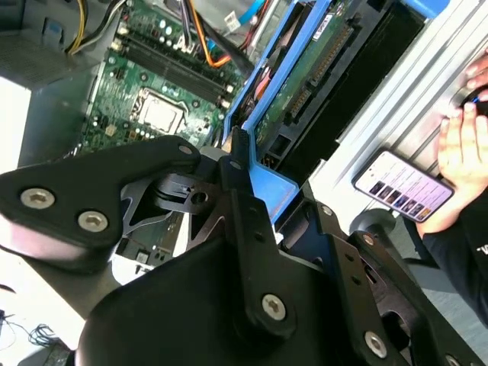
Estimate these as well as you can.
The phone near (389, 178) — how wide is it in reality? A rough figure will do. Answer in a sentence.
For the phone near (389, 178), the width is 79 mm.
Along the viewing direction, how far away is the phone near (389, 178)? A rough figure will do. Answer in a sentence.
The camera is separated from the phone near (389, 178) by 476 mm.
